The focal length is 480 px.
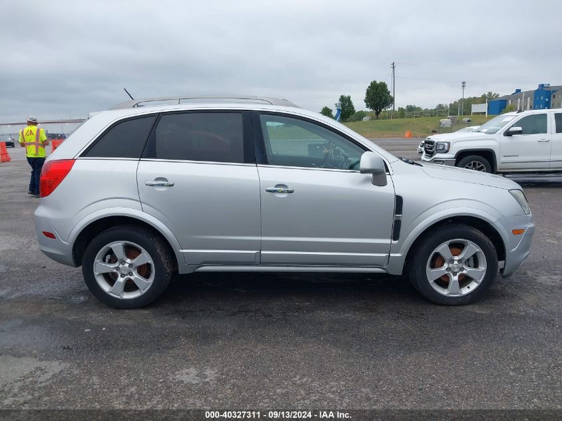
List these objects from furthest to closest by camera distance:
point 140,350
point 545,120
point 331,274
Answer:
1. point 545,120
2. point 331,274
3. point 140,350

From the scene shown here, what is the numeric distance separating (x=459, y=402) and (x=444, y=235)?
165cm

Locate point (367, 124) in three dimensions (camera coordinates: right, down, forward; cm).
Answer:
(1074, -1070, 5940)

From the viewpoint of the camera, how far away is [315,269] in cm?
428

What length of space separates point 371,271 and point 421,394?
1.48 meters

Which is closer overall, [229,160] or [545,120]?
[229,160]

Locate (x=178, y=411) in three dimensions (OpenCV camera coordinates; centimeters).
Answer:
(-61, 118, 281)

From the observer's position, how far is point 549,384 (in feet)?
9.92

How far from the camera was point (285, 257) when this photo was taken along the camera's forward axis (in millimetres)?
4234

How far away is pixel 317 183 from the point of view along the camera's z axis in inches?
161

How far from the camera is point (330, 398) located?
9.58 feet

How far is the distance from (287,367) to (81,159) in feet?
8.40

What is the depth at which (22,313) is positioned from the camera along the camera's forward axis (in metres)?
4.30

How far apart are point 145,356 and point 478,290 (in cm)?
289

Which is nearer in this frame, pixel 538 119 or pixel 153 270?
pixel 153 270

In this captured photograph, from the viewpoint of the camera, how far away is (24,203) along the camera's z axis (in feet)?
33.7

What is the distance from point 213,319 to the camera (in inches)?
161

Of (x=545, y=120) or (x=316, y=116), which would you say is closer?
(x=316, y=116)

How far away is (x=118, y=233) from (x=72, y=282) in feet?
4.44

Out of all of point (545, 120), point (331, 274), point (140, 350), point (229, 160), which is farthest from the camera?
point (545, 120)

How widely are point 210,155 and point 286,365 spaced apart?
1.94 meters

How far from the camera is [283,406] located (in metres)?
2.85

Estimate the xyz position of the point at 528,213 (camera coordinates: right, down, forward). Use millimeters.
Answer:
(2297, 25, 4428)
